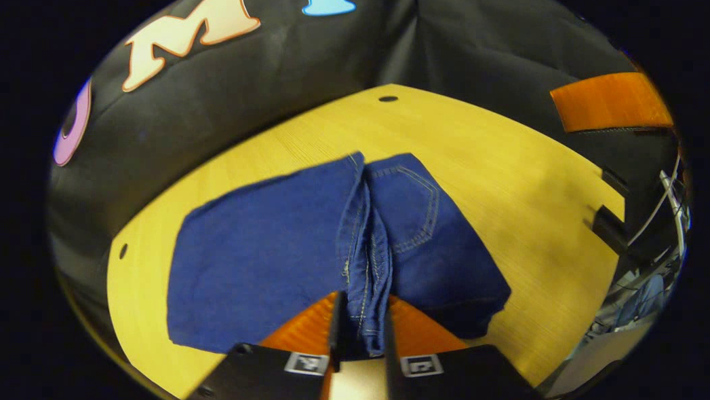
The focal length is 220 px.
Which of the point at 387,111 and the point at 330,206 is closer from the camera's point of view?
the point at 330,206

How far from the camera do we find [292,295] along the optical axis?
0.518ft

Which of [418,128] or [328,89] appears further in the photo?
[328,89]

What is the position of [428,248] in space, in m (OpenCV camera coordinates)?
(0.062, 0.047, 0.171)

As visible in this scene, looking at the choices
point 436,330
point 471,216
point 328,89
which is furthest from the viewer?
point 328,89

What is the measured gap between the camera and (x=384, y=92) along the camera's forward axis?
552mm

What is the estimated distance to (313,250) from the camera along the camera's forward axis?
0.616ft

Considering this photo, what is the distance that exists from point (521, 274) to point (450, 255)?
8.2 cm

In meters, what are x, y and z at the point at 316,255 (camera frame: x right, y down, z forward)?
(-0.034, 0.055, 0.183)

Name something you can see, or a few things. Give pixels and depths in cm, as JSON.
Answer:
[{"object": "back pocket", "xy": [415, 201], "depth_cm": 21.3}, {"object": "yellow wooden counter", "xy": [510, 166], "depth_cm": 25.5}, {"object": "jeans", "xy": [259, 255], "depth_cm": 19.4}, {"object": "small square marker", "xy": [306, 363], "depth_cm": 5.4}]

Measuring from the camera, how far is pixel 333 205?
0.23 metres

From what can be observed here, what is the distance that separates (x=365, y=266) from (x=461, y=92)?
2.592 feet

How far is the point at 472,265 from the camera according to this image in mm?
154

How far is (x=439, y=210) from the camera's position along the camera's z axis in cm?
20.1

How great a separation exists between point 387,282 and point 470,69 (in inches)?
32.23

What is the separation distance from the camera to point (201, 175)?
0.42 metres

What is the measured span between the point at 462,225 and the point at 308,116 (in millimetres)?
472

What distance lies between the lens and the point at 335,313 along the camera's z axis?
10.7 cm
